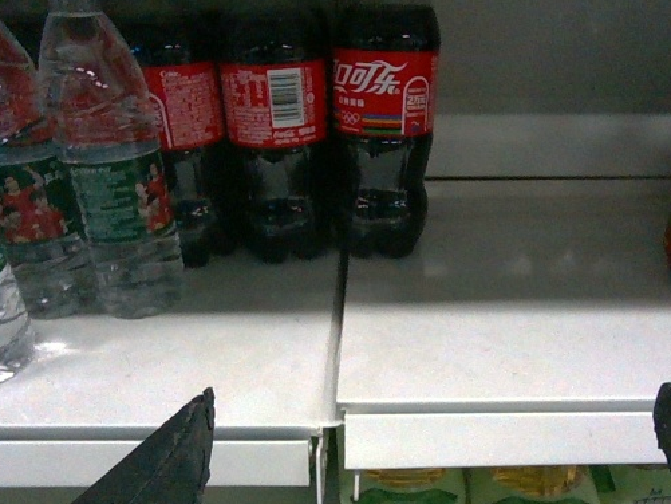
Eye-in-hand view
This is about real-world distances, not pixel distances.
The estimated distance from the point at 186,160 to the point at 367,129 is 14cm.
The estimated distance from the point at 377,314 to the point at 126,153 is 19cm.
The estimated distance from the point at 164,412 to the point at 131,44 is 24cm.
The point at 126,153 appears at a camera distance of 34cm.
From the lens, the point at 130,392 is about 32cm away.
